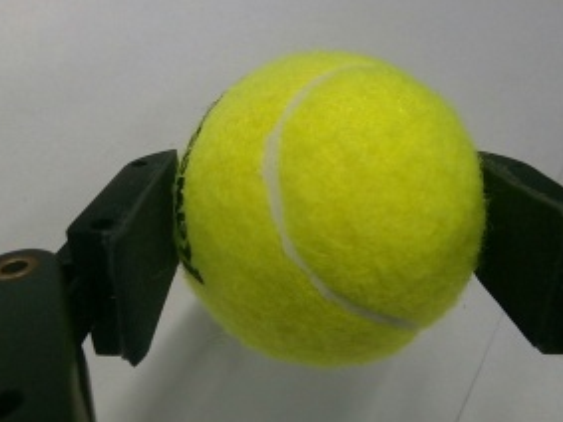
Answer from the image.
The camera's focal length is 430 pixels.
With the gripper opened to 3 cm, will the tennis ball near x=331, y=204 fit between the fingers?
no

